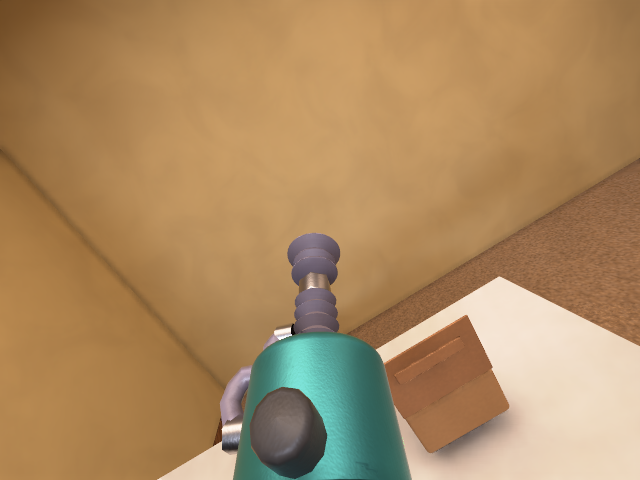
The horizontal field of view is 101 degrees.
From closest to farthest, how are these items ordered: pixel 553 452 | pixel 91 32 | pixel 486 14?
pixel 553 452 → pixel 91 32 → pixel 486 14

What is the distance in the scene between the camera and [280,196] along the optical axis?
1.59m

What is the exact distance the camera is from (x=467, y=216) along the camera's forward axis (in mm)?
1763

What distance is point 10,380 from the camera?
0.92m

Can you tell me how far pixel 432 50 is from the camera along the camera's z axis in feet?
4.87

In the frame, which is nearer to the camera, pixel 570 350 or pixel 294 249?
pixel 294 249

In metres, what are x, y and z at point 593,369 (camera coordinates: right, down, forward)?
(0.394, 0.186, 0.380)

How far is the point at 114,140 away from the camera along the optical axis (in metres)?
1.42

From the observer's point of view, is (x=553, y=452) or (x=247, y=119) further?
(x=247, y=119)

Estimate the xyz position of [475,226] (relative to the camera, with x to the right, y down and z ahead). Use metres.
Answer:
(1.053, -0.091, 1.788)

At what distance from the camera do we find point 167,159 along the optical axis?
1.47 m

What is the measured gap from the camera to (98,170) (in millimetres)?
1442

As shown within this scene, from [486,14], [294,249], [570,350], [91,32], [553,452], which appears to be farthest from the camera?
[486,14]

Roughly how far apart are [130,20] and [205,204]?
3.085ft

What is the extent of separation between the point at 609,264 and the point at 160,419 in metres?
2.33

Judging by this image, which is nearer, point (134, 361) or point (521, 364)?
point (521, 364)

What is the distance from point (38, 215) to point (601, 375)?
2.10 meters

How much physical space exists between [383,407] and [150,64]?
1.82 m

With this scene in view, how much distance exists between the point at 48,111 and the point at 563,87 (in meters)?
2.91

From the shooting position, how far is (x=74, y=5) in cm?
125.6

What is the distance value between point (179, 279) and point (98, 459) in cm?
86.8

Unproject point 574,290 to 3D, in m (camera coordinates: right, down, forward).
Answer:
(1.208, 0.240, 1.253)

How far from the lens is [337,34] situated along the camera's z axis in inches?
55.56
